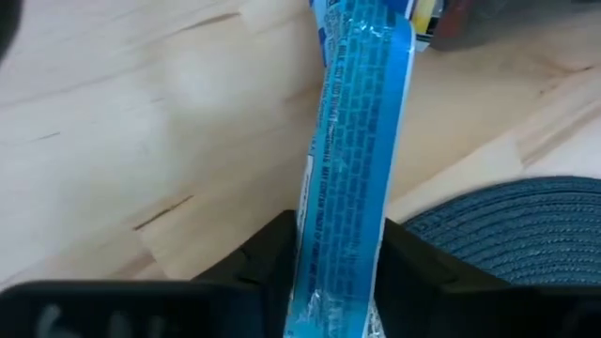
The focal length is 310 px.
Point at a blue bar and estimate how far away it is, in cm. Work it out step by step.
Pixel: (352, 161)
Edges: (306, 165), (390, 177)
Apparent span = sqrt((390 - 306)^2 + (177 - 165)^2) = 85 px
Actual span ≈ 2.2 cm
Distance = focal length * actual span / apparent span = 310 * 2.2 / 85 = 8.0 cm
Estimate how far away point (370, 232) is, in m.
0.079
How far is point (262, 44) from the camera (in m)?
0.100
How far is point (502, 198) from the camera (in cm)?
13.1
